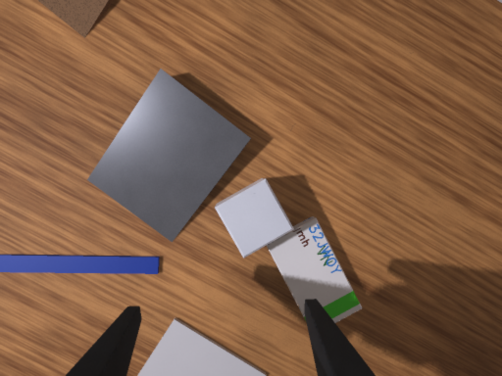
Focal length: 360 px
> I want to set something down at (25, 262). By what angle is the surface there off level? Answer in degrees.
0
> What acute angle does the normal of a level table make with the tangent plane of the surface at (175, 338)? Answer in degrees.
90
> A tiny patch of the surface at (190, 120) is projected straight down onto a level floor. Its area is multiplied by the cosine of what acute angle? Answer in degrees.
13
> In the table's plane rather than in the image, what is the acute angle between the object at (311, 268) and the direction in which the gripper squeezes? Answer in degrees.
64
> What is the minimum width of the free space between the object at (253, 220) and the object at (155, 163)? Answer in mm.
8
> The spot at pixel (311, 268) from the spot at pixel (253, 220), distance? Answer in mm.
58
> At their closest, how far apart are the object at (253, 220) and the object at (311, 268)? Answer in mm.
4
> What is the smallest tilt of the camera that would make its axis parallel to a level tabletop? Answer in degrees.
86
